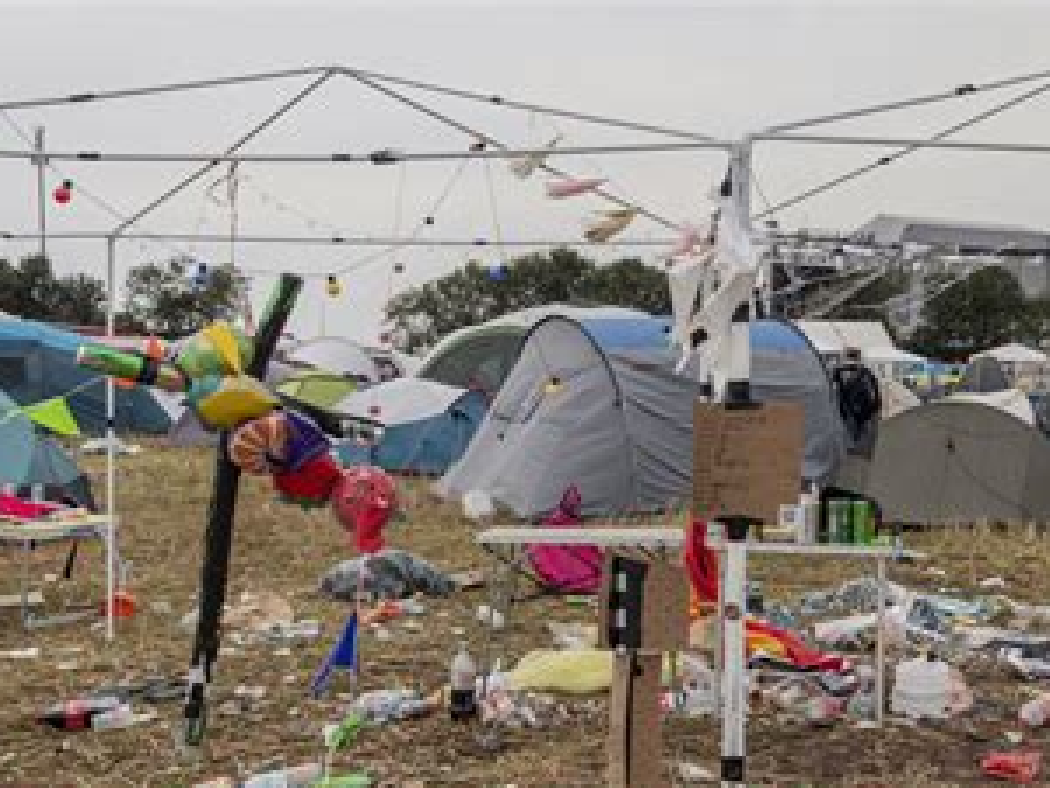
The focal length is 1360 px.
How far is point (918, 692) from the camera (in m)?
5.77
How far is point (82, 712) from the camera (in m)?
5.46
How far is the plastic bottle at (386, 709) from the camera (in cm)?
566.4
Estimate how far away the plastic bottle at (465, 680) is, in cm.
558.2
